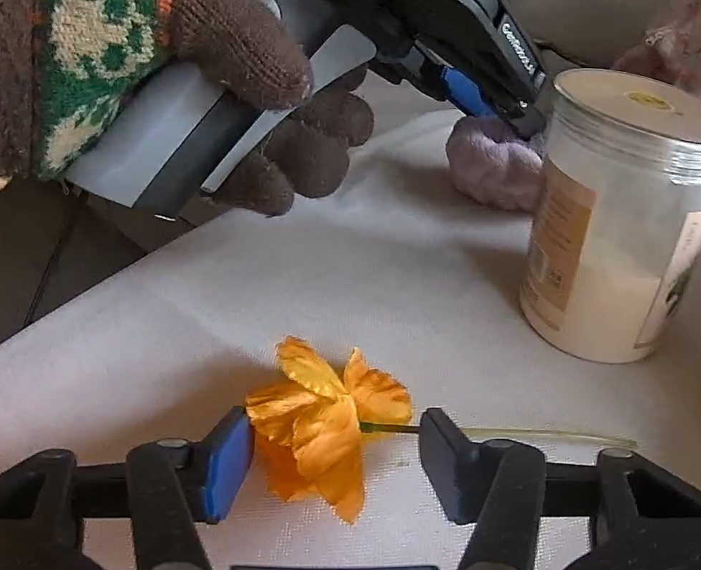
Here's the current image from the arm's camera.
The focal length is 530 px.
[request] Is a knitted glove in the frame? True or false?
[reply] True
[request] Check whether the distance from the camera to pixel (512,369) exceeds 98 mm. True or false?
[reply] True
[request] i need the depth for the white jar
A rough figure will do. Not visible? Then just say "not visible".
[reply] 182 mm
